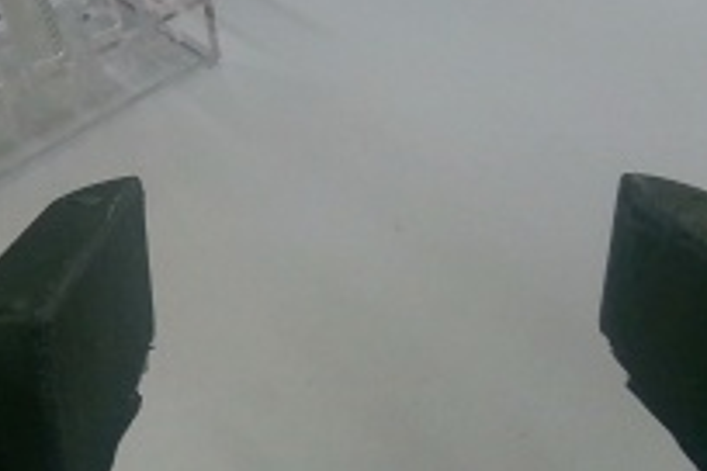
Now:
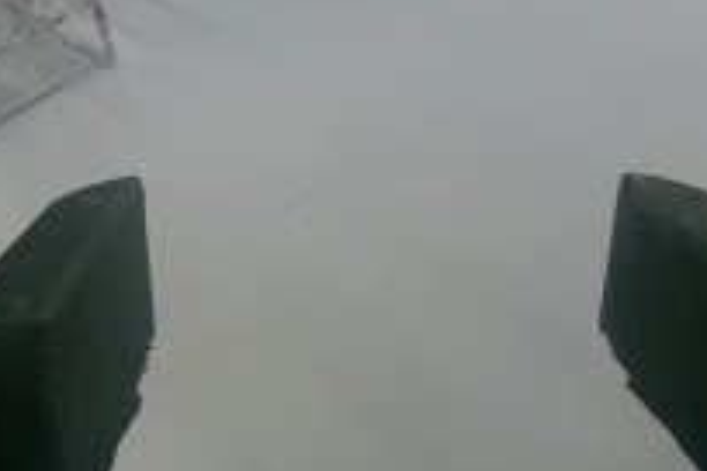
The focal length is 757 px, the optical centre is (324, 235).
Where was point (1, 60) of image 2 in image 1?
[110, 54]
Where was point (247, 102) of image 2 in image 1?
[355, 112]
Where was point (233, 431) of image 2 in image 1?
[347, 465]
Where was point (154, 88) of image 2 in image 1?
[258, 90]
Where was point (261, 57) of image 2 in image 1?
[368, 65]
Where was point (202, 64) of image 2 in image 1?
[307, 68]
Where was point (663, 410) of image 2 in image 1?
on the gripper
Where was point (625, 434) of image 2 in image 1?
out of view
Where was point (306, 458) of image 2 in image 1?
out of view
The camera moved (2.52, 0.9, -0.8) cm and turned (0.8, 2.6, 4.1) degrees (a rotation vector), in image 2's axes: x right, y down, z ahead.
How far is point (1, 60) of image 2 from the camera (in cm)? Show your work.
In image 1: (110, 54)
Lens distortion: small
Corrected for the turn = (110, 54) rotated by (-0.8, -2.6, -4.1) degrees = (61, 80)
Parallax in x = 61 - 1 = 60 px
Pixels from centre = 61 - 324 = -263 px
Depth = (focal length * move right - pixels from centre * move ahead) / parallax = (757 * 2.52 - (-263) * (-0.8)) / 60 = (1907.64 - 210.4) / 60 = 1697.24 / 60 = 28.3 cm
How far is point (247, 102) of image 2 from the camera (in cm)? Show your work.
In image 1: (355, 112)
Lens distortion: small
Corrected for the turn = (355, 112) rotated by (-0.8, -2.6, -4.1) degrees = (312, 122)
Parallax in x = 312 - 247 = 65 px
Pixels from centre = 312 - 324 = -12 px
Depth = (focal length * move right - pixels from centre * move ahead) / parallax = (757 * 2.52 - (-12) * (-0.8)) / 65 = (1907.64 - 9.6) / 65 = 1898.04 / 65 = 29.2 cm
